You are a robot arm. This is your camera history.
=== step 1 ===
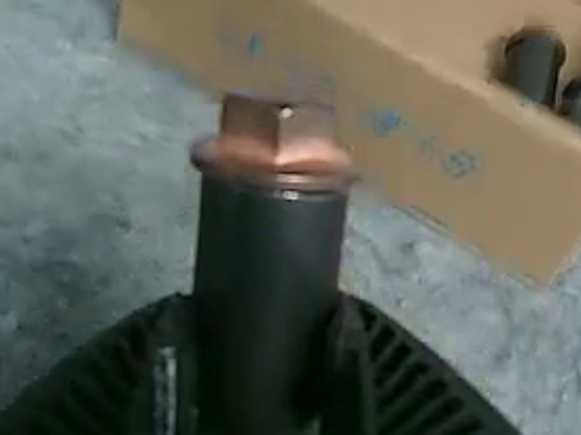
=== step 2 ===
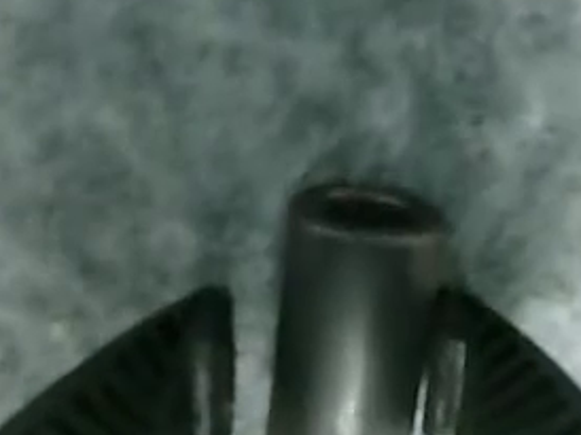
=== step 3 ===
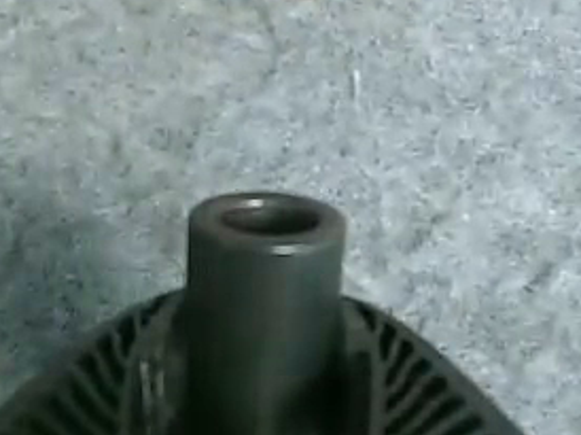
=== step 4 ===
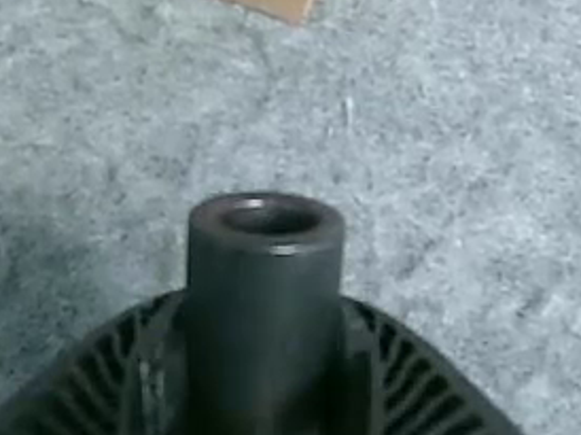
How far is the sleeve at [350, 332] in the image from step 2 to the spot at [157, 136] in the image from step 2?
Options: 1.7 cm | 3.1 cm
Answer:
3.1 cm
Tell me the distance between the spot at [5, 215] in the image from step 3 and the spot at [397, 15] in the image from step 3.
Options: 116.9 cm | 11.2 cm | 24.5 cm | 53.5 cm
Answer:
11.2 cm
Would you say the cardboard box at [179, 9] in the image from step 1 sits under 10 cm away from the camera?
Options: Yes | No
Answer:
No
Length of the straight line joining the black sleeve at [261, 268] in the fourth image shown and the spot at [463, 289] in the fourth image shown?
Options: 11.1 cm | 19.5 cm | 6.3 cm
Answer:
11.1 cm
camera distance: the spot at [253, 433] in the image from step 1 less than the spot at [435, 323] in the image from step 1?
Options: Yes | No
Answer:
Yes
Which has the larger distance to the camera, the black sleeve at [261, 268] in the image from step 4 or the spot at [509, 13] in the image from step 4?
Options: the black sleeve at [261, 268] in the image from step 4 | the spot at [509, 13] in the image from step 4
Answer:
the spot at [509, 13] in the image from step 4
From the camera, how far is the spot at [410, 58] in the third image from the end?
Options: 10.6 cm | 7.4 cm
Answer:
10.6 cm
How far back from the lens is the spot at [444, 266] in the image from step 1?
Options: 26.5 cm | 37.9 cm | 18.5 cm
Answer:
26.5 cm
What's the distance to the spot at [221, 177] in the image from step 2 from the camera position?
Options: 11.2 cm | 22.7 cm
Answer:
11.2 cm
